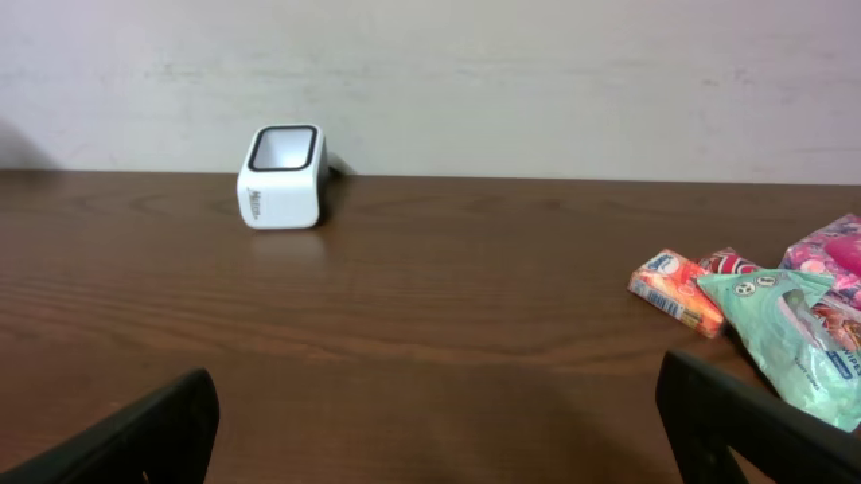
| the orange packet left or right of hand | right |
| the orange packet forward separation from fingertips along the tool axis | 23.9 cm |
